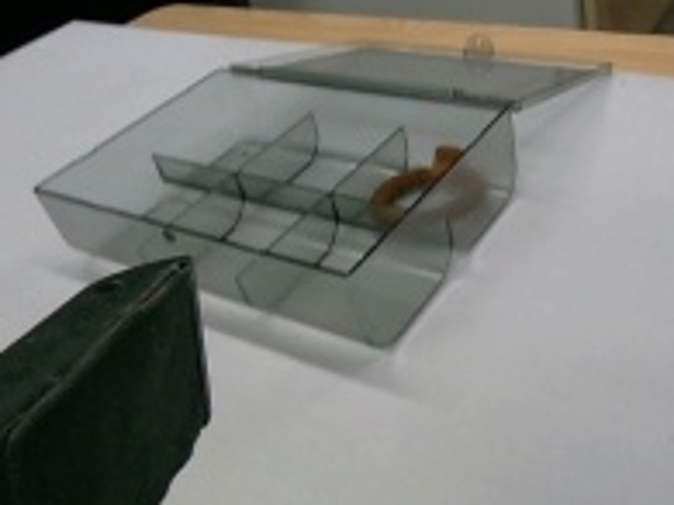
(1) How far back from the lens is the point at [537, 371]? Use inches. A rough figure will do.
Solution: 10 in.
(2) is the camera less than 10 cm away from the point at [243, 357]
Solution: No.
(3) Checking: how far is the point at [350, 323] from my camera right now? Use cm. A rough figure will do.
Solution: 27 cm.
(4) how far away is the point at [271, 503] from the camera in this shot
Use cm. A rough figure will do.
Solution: 25 cm.
